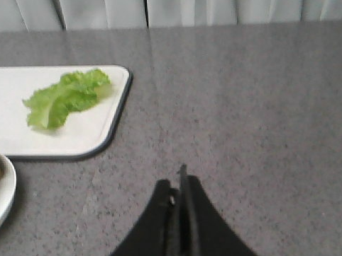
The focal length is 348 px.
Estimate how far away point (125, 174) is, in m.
0.421
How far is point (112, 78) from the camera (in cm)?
59.5
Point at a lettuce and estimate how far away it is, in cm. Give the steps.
Location: (63, 97)
Endpoints: (26, 123), (105, 72)
Size in pixels = sqrt((105 - 26)^2 + (123 - 72)^2) = 94 px
Real size: about 13.9 cm
Distance from the camera = focal length * real size / size in pixels = 348 * 13.9 / 94 = 51.5 cm
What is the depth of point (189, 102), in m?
0.533
